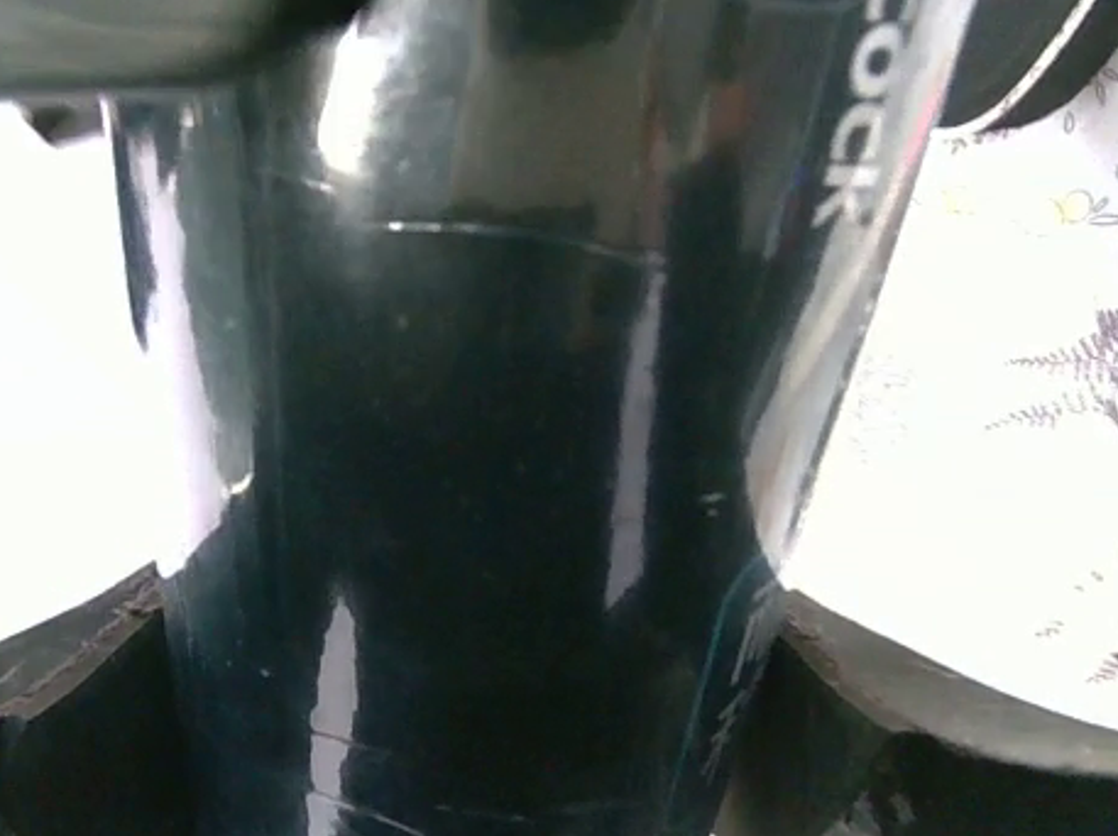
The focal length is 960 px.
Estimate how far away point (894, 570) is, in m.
0.374
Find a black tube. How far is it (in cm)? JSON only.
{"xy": [502, 279], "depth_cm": 5.8}
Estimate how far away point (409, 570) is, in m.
0.068
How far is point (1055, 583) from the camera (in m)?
0.318
